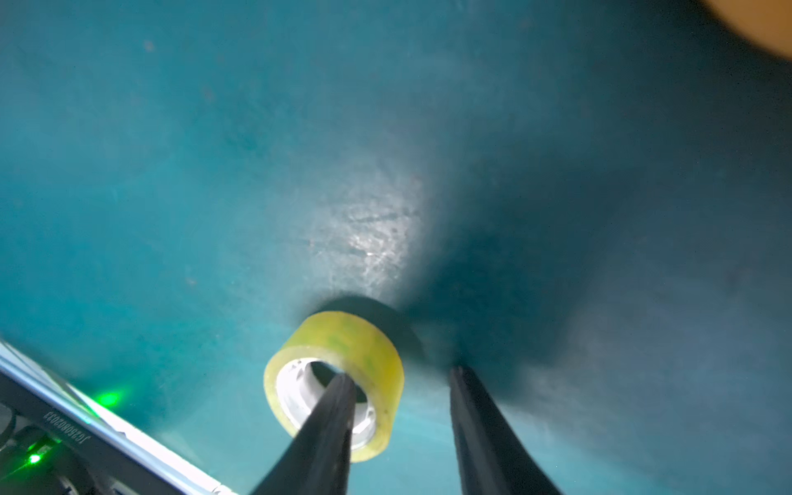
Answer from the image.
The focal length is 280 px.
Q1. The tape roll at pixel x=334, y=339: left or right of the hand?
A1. Left.

